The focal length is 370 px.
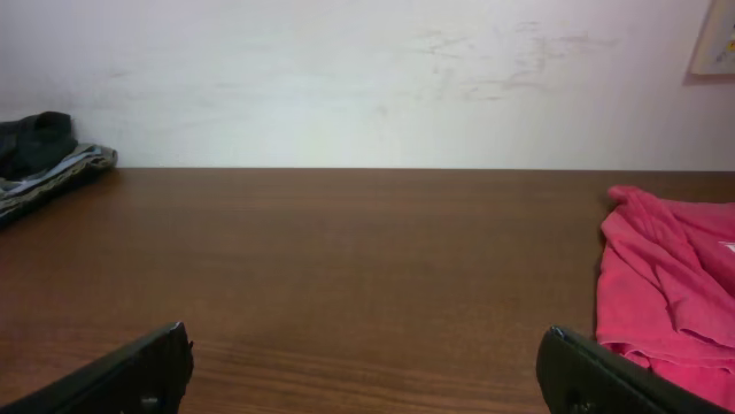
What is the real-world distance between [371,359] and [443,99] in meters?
0.410

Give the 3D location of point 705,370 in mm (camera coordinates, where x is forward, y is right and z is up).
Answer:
(270, 249, -120)

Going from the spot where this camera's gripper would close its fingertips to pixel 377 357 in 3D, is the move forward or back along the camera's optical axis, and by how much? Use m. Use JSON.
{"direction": "forward", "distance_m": 0.205}

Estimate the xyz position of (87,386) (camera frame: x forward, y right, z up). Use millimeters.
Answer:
(61, -46, -30)

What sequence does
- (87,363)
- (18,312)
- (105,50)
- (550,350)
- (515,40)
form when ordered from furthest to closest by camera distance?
(105,50) → (515,40) → (18,312) → (87,363) → (550,350)

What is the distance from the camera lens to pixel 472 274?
380 millimetres

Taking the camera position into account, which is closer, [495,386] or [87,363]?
[495,386]

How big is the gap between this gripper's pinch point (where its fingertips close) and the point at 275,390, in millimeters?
221

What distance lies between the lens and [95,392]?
0.062 m

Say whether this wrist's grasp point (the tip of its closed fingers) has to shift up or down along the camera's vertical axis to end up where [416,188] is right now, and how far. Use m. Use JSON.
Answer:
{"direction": "up", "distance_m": 0.061}

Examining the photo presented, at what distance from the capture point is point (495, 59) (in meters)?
0.532

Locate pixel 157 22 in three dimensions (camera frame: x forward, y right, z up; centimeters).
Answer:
(57.7, -32.3, 28.6)

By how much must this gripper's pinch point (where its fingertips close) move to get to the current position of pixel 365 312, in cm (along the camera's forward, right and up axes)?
(24.9, 0.2, -6.3)

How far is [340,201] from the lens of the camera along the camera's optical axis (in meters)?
0.535

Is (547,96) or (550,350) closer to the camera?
(550,350)

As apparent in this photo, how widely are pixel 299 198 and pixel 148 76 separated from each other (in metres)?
0.343

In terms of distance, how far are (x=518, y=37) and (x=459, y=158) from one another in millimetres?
191

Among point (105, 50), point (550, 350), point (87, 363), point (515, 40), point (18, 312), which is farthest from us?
point (105, 50)

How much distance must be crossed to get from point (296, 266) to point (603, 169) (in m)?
0.494

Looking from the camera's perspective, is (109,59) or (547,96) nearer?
(547,96)

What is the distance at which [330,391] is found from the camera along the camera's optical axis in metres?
0.275

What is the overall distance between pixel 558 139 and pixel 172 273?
56.4cm

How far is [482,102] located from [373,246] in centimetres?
29.3

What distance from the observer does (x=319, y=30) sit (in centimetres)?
55.0

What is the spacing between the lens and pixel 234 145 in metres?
0.657

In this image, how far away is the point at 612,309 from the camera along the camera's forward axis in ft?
1.064

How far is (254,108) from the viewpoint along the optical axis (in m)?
0.620
